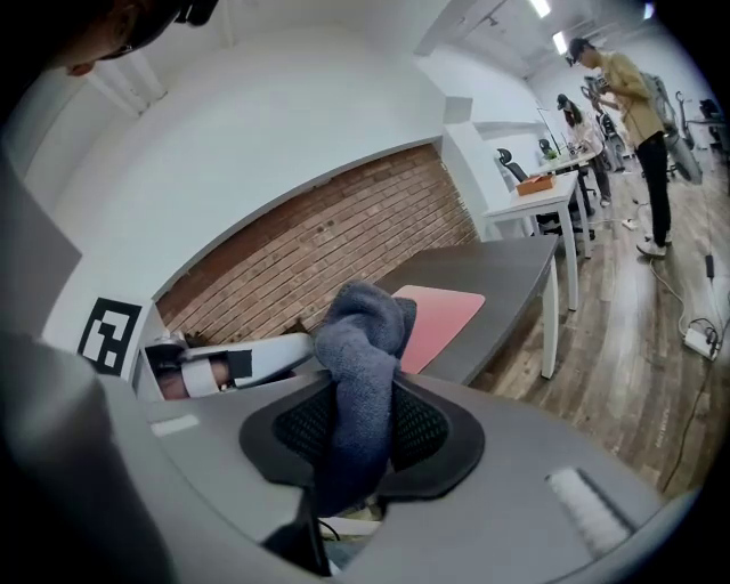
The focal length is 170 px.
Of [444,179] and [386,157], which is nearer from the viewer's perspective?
[386,157]

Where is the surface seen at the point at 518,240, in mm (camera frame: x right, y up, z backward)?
(575, 179, -515)

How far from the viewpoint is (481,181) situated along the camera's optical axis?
104.5 centimetres

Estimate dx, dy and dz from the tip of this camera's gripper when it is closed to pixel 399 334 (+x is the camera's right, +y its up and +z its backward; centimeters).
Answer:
(3.0, 2.1, -0.6)

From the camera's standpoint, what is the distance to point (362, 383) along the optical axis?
8.6 centimetres

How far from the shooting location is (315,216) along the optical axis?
3.005ft

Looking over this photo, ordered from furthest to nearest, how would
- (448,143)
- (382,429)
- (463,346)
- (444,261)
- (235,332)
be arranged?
(448,143), (235,332), (444,261), (463,346), (382,429)

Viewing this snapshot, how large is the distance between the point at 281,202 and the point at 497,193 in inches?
61.72

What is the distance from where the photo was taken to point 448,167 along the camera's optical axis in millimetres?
1141

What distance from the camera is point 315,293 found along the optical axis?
3.122 feet

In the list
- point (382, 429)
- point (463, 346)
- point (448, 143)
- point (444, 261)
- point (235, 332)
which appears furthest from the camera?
point (448, 143)

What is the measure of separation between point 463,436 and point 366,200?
3.679 ft

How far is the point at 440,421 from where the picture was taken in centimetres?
5.5

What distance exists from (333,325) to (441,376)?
0.916 ft

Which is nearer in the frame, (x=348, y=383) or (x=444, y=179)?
(x=348, y=383)

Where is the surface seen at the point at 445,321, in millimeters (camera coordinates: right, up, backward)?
(201, -86, -412)

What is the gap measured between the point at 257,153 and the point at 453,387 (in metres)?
1.111

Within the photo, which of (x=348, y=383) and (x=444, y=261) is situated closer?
(x=348, y=383)

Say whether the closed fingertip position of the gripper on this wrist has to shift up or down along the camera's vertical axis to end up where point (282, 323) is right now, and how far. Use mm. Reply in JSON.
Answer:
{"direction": "down", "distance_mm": 151}

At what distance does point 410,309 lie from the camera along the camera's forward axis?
12.2 cm

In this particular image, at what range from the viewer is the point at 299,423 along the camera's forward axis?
0.063 m

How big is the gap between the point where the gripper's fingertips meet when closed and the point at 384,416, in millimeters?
35

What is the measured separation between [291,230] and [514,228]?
65.02 inches

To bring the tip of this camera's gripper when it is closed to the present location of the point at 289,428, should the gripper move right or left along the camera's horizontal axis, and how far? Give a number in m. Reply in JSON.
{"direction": "left", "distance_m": 0.025}

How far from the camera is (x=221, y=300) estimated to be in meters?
0.794

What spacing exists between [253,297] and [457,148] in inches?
66.58

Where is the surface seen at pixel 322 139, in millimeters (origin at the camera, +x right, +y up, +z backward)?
(-239, 801, -752)
